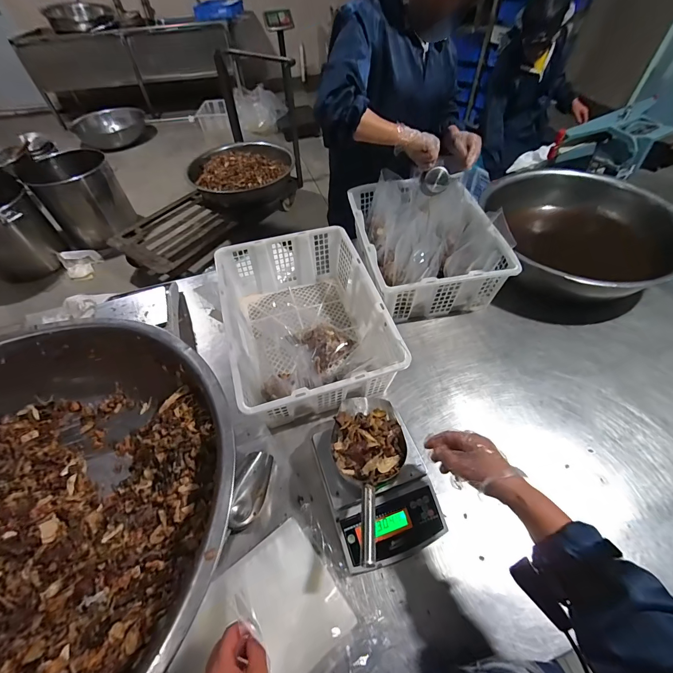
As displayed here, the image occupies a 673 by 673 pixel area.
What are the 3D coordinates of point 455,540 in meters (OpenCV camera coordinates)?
(0.221, 0.379, 0.615)

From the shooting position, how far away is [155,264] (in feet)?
6.598

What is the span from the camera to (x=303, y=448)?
2.373 ft

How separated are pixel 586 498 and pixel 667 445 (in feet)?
0.752

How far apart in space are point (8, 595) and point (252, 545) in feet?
1.294

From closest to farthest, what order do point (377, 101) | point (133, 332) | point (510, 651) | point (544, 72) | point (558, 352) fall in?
point (510, 651), point (133, 332), point (558, 352), point (377, 101), point (544, 72)

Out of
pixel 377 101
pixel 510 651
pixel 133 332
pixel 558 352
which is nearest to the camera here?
pixel 510 651

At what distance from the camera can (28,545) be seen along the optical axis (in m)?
0.589

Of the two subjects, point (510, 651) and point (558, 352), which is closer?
point (510, 651)

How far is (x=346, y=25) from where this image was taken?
83.7 centimetres

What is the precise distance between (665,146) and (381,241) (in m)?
1.507

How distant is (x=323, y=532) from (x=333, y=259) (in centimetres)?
71.2

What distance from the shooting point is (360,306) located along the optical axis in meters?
0.877

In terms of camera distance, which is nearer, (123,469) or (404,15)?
(123,469)

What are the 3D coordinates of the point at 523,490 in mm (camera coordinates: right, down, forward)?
(235, 193, 415)

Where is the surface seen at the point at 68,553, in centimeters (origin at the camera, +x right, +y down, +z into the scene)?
(-47.9, 38.9, 59.2)

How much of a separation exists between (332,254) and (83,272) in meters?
2.261

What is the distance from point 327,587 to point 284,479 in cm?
20.5

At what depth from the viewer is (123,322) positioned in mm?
718

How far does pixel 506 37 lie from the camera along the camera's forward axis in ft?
5.681

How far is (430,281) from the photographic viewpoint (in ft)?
2.631

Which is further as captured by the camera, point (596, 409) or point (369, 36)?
point (369, 36)

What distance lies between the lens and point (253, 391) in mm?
728
